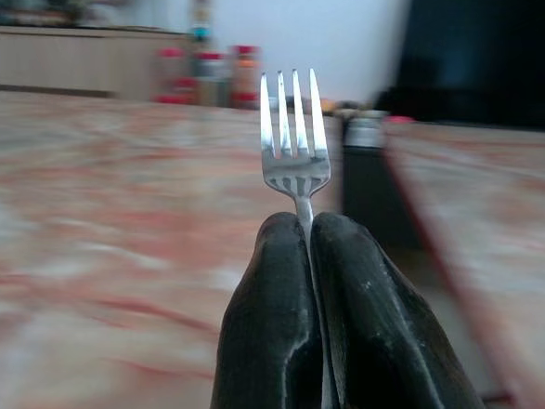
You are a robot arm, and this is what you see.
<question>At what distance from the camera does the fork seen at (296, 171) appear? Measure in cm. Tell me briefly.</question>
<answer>In camera coordinates, the fork seen at (296, 171) has a depth of 12.8 cm.</answer>
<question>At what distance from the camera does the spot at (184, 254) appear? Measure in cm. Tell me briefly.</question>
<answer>In camera coordinates, the spot at (184, 254) has a depth of 31.3 cm.</answer>
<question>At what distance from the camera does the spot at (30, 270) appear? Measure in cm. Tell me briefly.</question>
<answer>In camera coordinates, the spot at (30, 270) has a depth of 28.3 cm.</answer>
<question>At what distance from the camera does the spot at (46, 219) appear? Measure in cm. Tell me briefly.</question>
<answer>In camera coordinates, the spot at (46, 219) has a depth of 36.5 cm.</answer>
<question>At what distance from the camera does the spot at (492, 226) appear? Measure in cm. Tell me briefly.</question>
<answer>In camera coordinates, the spot at (492, 226) has a depth of 40.3 cm.</answer>
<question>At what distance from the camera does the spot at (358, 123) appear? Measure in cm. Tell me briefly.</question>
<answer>In camera coordinates, the spot at (358, 123) has a depth of 92.1 cm.</answer>
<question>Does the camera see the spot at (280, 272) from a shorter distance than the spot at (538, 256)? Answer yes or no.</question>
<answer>yes</answer>
